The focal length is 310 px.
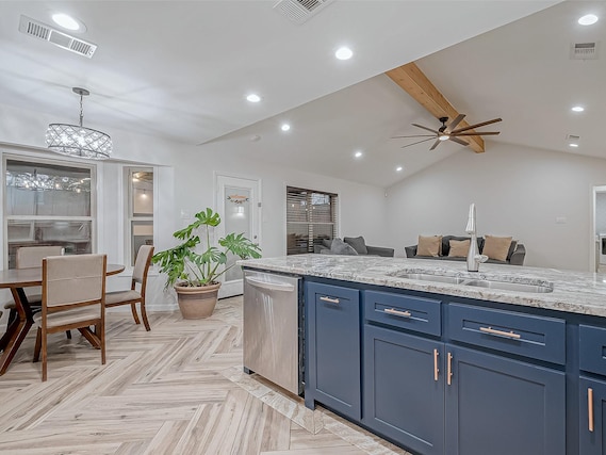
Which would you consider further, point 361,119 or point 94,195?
point 361,119

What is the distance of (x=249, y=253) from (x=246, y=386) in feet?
6.69

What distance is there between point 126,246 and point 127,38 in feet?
9.73

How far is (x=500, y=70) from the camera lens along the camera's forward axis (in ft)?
10.9

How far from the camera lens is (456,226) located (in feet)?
25.1

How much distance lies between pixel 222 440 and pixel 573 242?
7.59m

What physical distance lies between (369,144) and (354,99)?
5.55 ft

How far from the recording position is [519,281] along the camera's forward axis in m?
1.63

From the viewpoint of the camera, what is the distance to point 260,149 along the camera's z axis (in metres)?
5.08

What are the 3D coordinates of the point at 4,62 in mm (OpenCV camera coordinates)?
(-2180, -1207, 2284)

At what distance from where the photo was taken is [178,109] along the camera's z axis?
10.4 feet

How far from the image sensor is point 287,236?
19.7ft

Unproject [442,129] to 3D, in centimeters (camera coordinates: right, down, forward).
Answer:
(214, -150, 470)

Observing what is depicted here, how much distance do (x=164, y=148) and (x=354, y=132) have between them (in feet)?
9.67

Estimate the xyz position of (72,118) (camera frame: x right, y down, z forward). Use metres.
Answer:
(-2.56, -1.21, 3.46)

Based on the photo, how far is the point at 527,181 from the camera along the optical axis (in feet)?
22.1

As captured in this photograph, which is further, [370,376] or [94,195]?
[94,195]

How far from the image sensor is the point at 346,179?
288 inches

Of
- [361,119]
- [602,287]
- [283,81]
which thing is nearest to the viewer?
[602,287]

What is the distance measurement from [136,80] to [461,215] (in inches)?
290

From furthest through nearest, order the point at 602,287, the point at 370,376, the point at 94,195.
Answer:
the point at 94,195 > the point at 370,376 > the point at 602,287

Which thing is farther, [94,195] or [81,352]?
[94,195]

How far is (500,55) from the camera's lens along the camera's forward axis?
2991 millimetres
